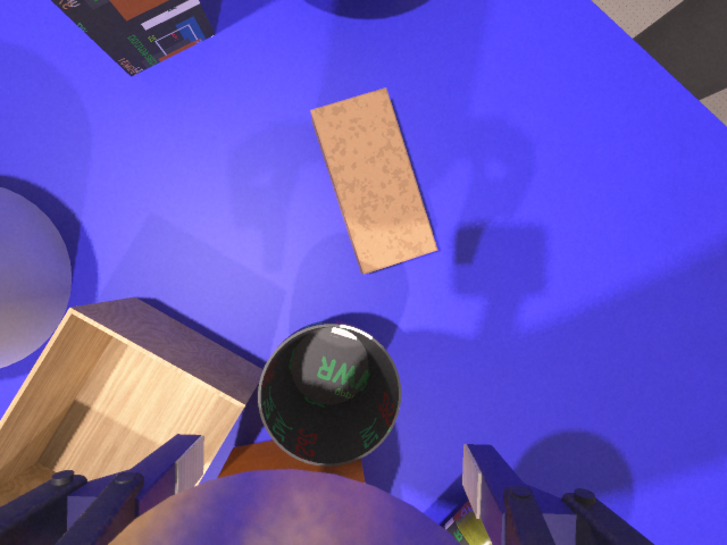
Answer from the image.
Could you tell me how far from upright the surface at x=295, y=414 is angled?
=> 11 degrees
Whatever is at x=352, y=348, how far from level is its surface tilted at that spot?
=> 0 degrees
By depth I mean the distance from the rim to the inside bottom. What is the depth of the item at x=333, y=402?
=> 5.0cm
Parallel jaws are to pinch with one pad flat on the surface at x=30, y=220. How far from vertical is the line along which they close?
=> 90 degrees
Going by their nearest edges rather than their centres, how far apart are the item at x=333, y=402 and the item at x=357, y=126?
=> 2.4cm
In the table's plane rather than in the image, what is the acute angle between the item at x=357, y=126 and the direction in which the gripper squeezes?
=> 70 degrees
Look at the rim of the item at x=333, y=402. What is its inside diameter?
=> 5.4cm
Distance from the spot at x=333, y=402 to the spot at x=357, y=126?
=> 13.7cm
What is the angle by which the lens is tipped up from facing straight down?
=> 5 degrees
